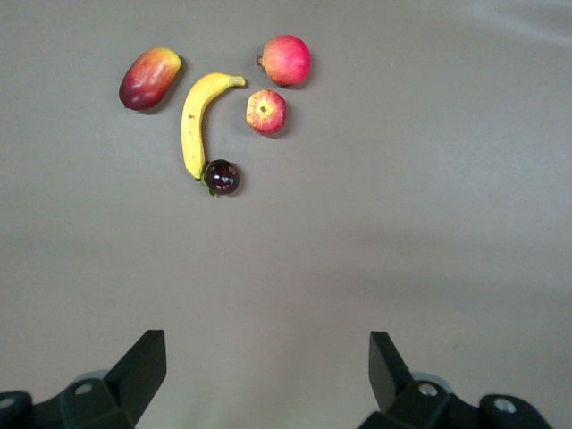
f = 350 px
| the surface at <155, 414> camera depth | 68.7 centimetres |
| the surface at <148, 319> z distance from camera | 66.4 centimetres |
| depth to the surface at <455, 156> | 60.8 centimetres |
